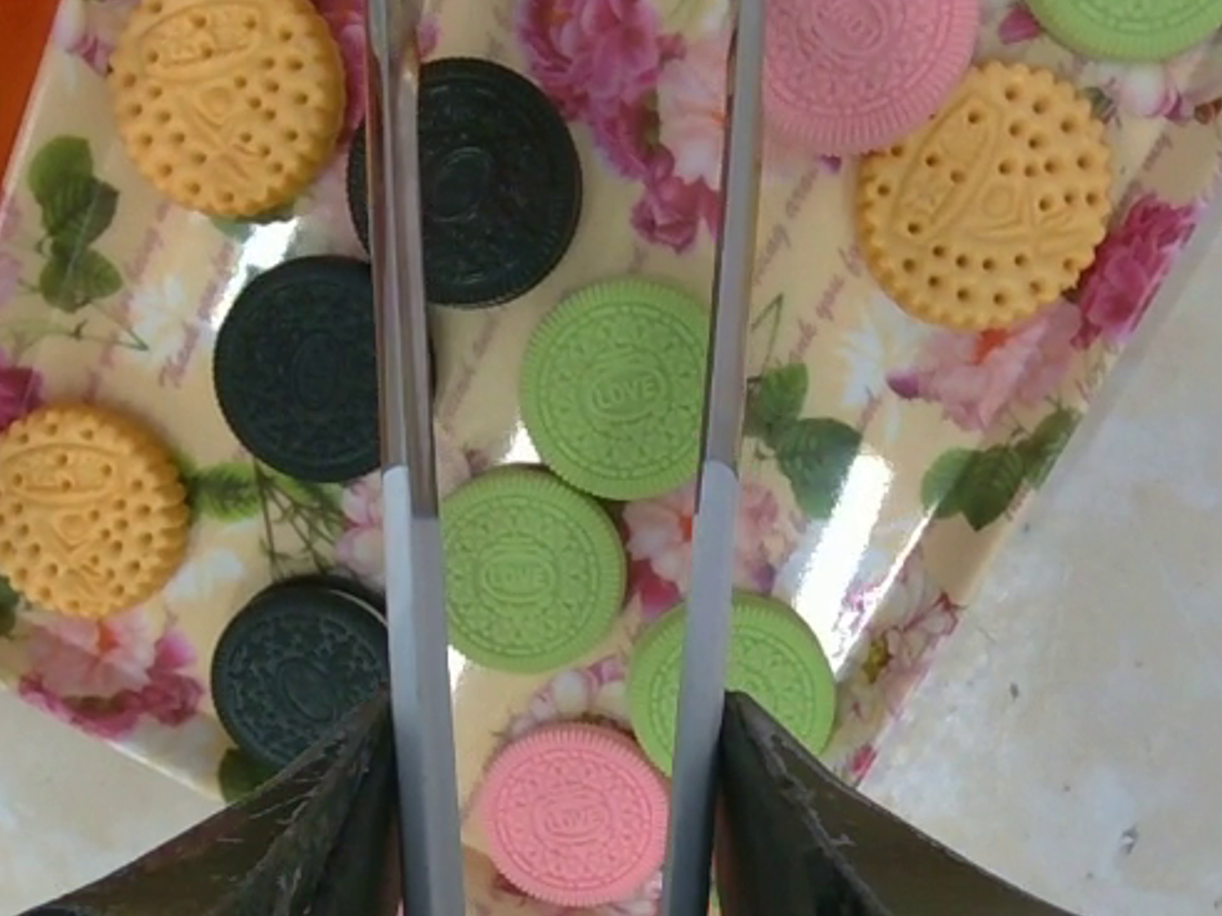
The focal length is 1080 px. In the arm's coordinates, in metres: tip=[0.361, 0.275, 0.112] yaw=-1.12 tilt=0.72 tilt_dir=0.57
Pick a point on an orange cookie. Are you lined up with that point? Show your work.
Orange cookie: at (984, 195)
Spot straight below the gripper: (613, 608)
Error right in the image: about 0.071 m
Error up in the image: about 0.081 m
Image right, in the arm's axes = (cos(yaw), sin(yaw)) = (cos(-1.12), sin(-1.12)) = (0.436, -0.900)
Image up, in the arm's axes = (-sin(yaw), cos(yaw)) = (0.900, 0.436)
Move = error right * image right + error up * image up = 0.071 * (0.436, -0.900) + 0.081 * (0.900, 0.436) = (0.104, -0.029) m
New position = tip + move = (0.361, 0.275) + (0.104, -0.029) = (0.465, 0.246) m
Distance to move = sqrt(0.104^2 + (-0.029)^2) = 0.108 m
Lined up (within 0.02 m)? 0.108 >= 0.02, so no
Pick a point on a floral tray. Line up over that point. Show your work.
Floral tray: at (912, 419)
Spot straight below the gripper: (613, 608)
Error right in the image: about 0.062 m
Error up in the image: about 0.040 m
Image right, in the arm's axes = (cos(yaw), sin(yaw)) = (cos(-1.12), sin(-1.12)) = (0.436, -0.900)
Image up, in the arm's axes = (-sin(yaw), cos(yaw)) = (0.900, 0.436)
Move = error right * image right + error up * image up = 0.062 * (0.436, -0.900) + 0.040 * (0.900, 0.436) = (0.063, -0.038) m
New position = tip + move = (0.361, 0.275) + (0.063, -0.038) = (0.424, 0.237) m
Distance to move = sqrt(0.063^2 + (-0.038)^2) = 0.074 m
Lined up before moving (within 0.02 m)? 0.074 >= 0.02, so no
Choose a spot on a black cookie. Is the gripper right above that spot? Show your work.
Black cookie: at (494, 133)
Spot straight below the gripper: (613, 608)
Error right in the image: about -0.022 m
Error up in the image: about 0.094 m
Image right, in the arm's axes = (cos(yaw), sin(yaw)) = (cos(-1.12), sin(-1.12)) = (0.436, -0.900)
Image up, in the arm's axes = (-sin(yaw), cos(yaw)) = (0.900, 0.436)
Move = error right * image right + error up * image up = -0.022 * (0.436, -0.900) + 0.094 * (0.900, 0.436) = (0.075, 0.061) m
New position = tip + move = (0.361, 0.275) + (0.075, 0.061) = (0.436, 0.336) m
Distance to move = sqrt(0.075^2 + 0.061^2) = 0.097 m
Lined up (within 0.02 m)? 0.097 >= 0.02, so no
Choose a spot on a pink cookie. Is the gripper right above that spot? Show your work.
Pink cookie: at (573, 787)
Spot straight below the gripper: (613, 608)
Error right in the image: about -0.009 m
Error up in the image: about -0.041 m
Image right, in the arm's axes = (cos(yaw), sin(yaw)) = (cos(-1.12), sin(-1.12)) = (0.436, -0.900)
Image up, in the arm's axes = (-sin(yaw), cos(yaw)) = (0.900, 0.436)
Move = error right * image right + error up * image up = -0.009 * (0.436, -0.900) + (-0.041) * (0.900, 0.436) = (-0.041, -0.010) m
New position = tip + move = (0.361, 0.275) + (-0.041, -0.010) = (0.320, 0.265) m
Distance to move = sqrt((-0.041)^2 + (-0.010)^2) = 0.042 m
Lined up (within 0.02 m)? 0.042 >= 0.02, so no
